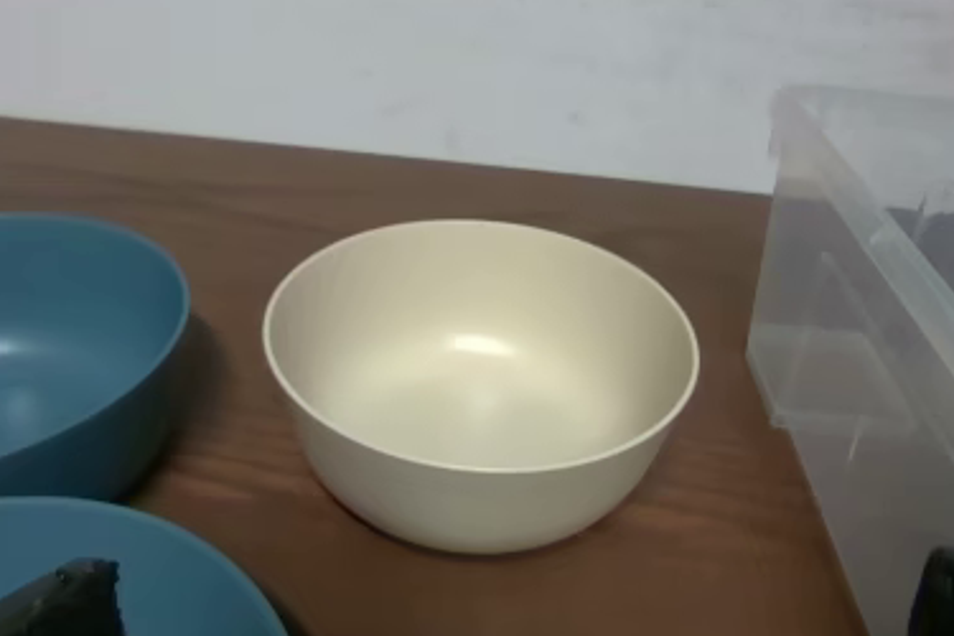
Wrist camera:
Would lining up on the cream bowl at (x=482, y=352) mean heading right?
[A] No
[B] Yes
[A] No
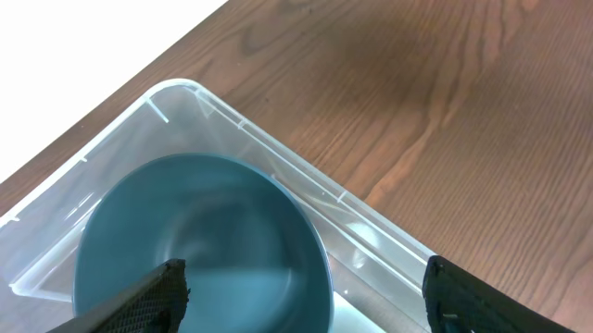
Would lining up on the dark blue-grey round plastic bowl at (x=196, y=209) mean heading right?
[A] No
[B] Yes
[A] No
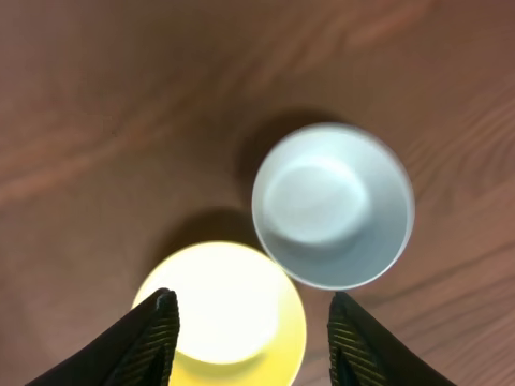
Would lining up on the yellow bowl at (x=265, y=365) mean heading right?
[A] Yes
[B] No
[A] Yes
